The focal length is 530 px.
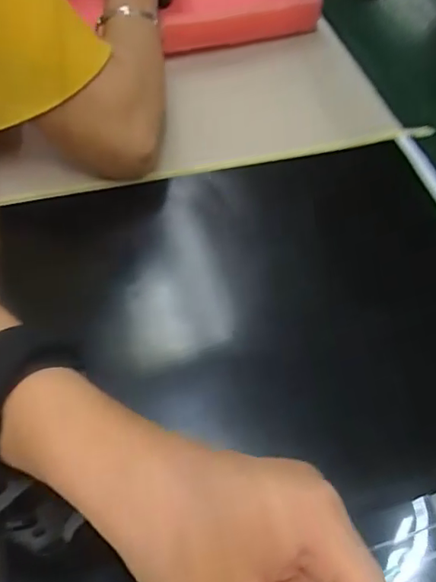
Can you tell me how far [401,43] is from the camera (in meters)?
1.130

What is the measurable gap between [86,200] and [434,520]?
34.6 cm

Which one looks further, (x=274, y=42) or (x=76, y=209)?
(x=274, y=42)

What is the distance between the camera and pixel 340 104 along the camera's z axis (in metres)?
0.707

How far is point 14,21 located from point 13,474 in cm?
29.0

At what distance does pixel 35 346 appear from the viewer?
0.214m

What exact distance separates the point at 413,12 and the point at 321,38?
0.889 m

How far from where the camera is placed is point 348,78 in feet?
2.195

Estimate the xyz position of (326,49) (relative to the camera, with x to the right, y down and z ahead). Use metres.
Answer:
(0.130, -0.288, 0.622)

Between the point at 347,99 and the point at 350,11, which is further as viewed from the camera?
the point at 350,11

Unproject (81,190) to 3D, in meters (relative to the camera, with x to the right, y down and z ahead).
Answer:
(-0.115, -0.085, 0.452)

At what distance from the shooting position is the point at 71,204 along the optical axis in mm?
454

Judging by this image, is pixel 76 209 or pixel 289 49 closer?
pixel 76 209

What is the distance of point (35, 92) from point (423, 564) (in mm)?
390

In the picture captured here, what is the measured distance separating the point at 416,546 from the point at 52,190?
36.7cm

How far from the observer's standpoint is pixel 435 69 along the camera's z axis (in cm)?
117.9

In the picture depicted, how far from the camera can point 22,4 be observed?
349 mm

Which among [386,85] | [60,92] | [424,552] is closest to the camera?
[424,552]

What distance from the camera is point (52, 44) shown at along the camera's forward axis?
37.2cm

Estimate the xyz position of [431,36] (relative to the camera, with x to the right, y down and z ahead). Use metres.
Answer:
(0.459, -0.545, 1.110)

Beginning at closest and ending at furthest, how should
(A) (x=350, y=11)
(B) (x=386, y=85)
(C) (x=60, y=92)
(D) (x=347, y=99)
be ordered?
(C) (x=60, y=92) < (D) (x=347, y=99) < (A) (x=350, y=11) < (B) (x=386, y=85)

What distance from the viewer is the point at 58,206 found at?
1.489 ft

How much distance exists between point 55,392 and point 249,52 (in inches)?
19.79
